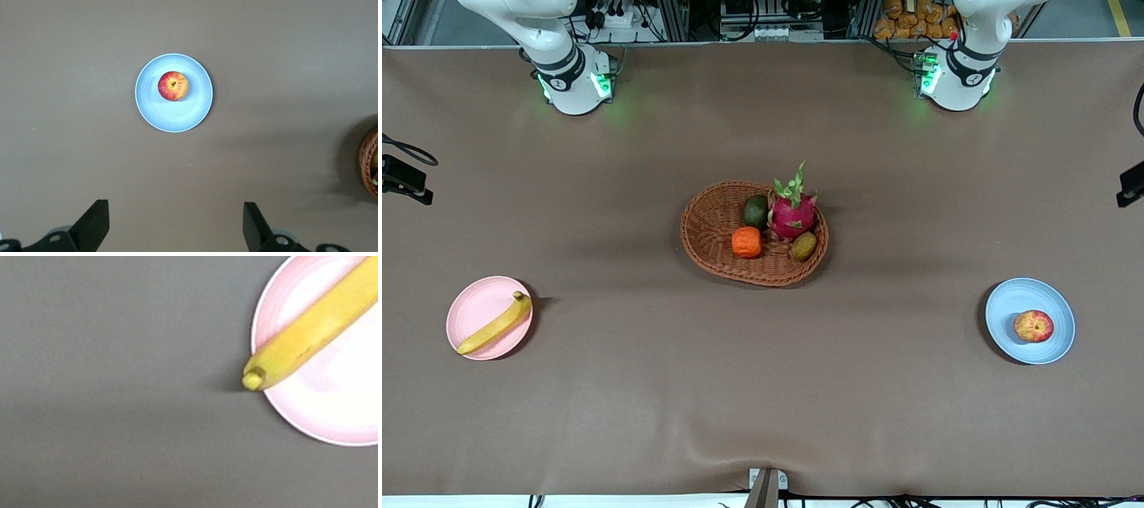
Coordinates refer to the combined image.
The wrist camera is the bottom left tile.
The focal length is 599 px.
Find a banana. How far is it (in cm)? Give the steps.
Pixel: (329, 315)
Opposite edges: (318, 299), (345, 331)
Span in pixels = √((345 - 318)² + (331 - 299)²) = 42 px
True span ≈ 3.7 cm
Depth = focal length · true span / span in pixels = 599 · 3.7 / 42 = 52.8 cm
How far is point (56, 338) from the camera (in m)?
0.581
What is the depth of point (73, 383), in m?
0.588
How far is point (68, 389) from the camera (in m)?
0.589
